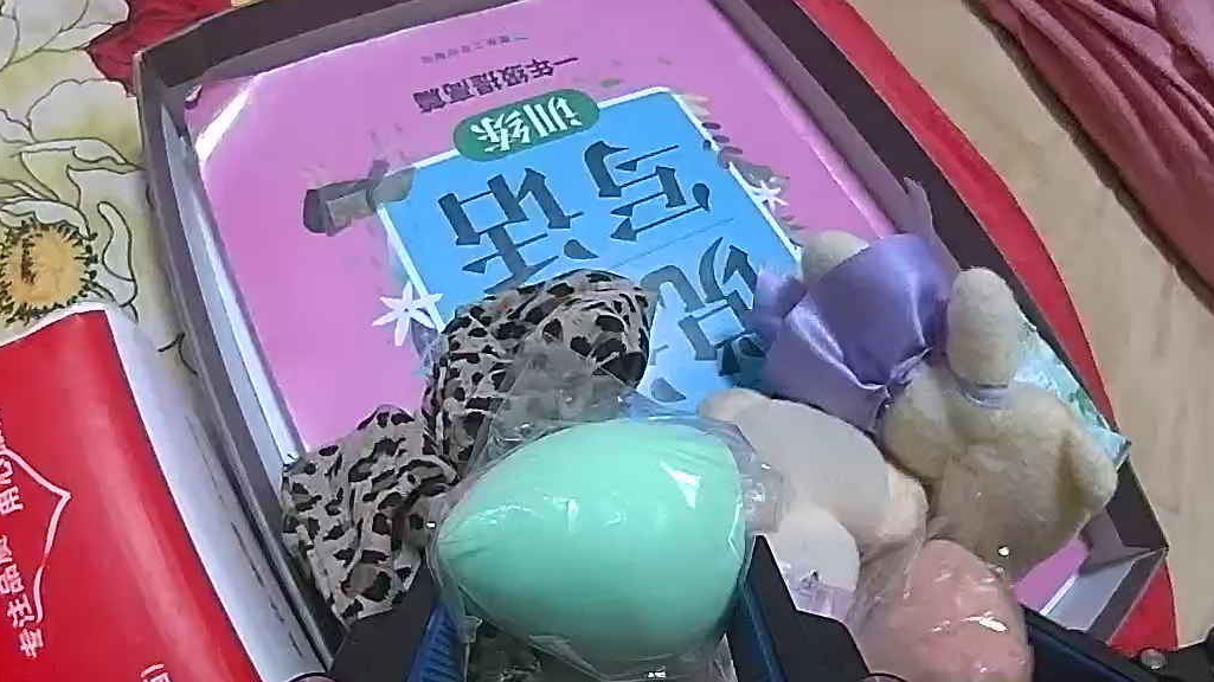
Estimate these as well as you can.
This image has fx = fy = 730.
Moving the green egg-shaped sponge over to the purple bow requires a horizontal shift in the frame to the right.
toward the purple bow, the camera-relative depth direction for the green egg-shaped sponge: farther
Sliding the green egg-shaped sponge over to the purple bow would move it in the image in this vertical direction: up.
